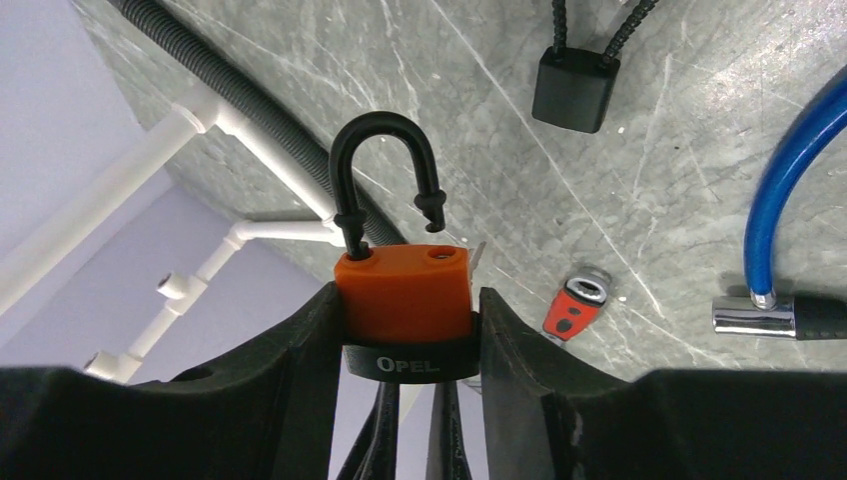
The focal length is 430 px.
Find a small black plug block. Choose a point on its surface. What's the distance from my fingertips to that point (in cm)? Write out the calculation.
Where the fingertips would meet: pixel (414, 292), depth ≈ 14.9 cm
Small black plug block: pixel (574, 84), depth ≈ 19.0 cm
Ahead = object depth − fingertip depth = 19.0 − 14.9 = 4.1 cm
Right of the fingertips ≈ 6.9 cm
Down from the fingertips ≈ -8.6 cm
Straight-line distance = √(ahead² + right² + down²) = √(4.1² + 6.9² + (-8.6)²) = 11.8 cm
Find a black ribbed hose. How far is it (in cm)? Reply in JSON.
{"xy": [181, 42], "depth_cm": 34.3}
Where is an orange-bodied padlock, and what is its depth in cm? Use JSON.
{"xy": [404, 282], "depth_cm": 12.8}
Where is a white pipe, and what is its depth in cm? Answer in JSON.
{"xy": [30, 260], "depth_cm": 30.7}
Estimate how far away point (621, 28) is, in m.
0.169
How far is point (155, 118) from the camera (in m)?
0.577
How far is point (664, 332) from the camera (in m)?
0.355
